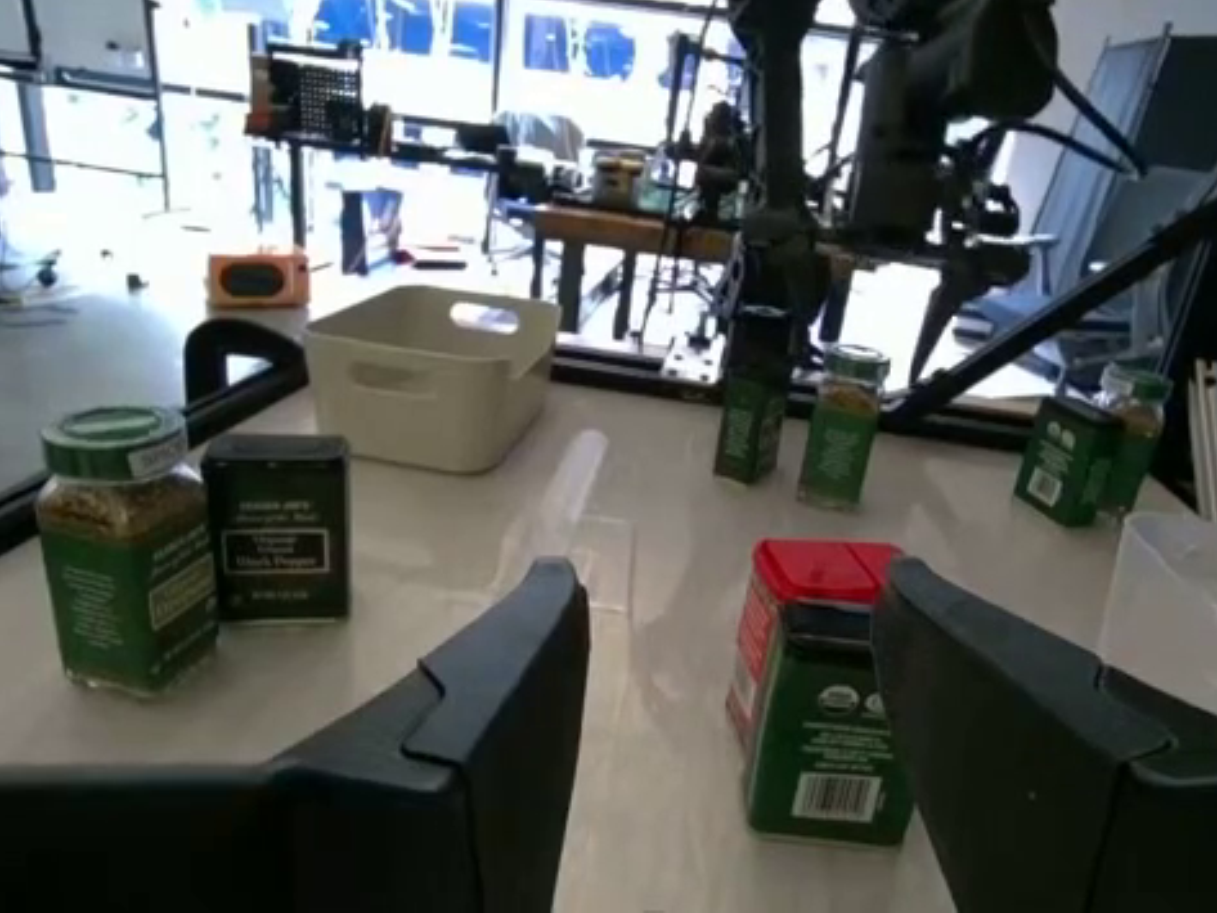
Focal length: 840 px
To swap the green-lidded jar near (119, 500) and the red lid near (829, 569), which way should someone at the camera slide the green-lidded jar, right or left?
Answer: right
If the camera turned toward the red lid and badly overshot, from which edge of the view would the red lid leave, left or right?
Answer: left
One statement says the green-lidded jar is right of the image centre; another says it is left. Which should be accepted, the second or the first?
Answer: the second
